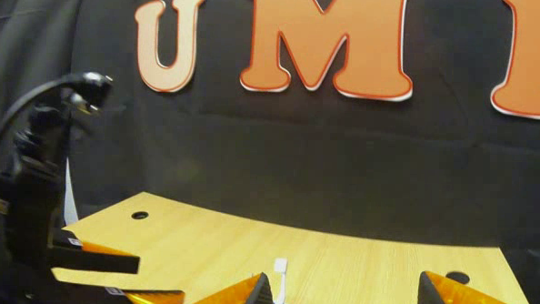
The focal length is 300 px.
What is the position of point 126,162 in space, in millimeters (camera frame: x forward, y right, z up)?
(928, -504, -38)

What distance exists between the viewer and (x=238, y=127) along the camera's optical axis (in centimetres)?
70.2

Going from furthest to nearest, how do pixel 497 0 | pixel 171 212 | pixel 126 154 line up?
1. pixel 126 154
2. pixel 171 212
3. pixel 497 0

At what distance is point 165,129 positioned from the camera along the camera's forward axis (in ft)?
2.732

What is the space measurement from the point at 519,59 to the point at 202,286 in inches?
29.55

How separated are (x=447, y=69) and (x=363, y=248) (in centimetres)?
46.2

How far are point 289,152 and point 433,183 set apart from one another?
32.2cm

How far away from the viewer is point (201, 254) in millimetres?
589

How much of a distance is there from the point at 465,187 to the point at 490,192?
0.187 feet

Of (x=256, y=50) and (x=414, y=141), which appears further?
(x=256, y=50)

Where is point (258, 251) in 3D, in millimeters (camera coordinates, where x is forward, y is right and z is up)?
(600, -33, -242)

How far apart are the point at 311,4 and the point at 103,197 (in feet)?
3.252

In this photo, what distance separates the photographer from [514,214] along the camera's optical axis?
0.437 m

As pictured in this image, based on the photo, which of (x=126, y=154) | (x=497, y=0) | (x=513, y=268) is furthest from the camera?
(x=126, y=154)

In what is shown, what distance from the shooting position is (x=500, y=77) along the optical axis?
15.37 inches

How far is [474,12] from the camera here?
0.378 metres

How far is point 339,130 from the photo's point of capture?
22.97 inches

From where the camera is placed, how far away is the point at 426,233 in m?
0.551

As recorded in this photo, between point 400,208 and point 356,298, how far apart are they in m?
0.247

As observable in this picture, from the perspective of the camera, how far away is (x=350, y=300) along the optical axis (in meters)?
0.416

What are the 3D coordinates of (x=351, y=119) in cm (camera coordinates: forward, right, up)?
(56.4, 16.1, 7.4)

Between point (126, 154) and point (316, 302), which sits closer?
point (316, 302)

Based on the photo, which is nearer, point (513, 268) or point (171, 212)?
point (513, 268)
